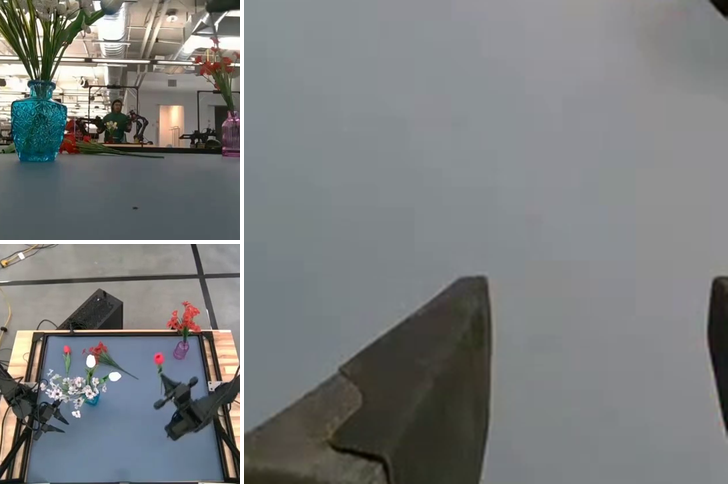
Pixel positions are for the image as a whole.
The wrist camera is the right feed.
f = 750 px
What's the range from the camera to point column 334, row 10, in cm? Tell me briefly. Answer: Looking through the camera, point column 334, row 10 is about 35.5 cm away.
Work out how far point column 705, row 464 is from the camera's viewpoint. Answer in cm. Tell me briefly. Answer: Point column 705, row 464 has a depth from the camera of 21.7 cm.
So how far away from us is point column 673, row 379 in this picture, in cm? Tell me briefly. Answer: The z-distance from the camera to point column 673, row 379 is 23.5 cm.
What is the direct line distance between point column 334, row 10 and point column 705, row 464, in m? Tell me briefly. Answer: The distance separating point column 334, row 10 and point column 705, row 464 is roughly 0.261 m.
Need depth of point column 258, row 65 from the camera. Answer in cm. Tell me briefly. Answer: In camera coordinates, point column 258, row 65 has a depth of 31.8 cm.
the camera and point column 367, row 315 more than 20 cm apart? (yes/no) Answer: Yes.
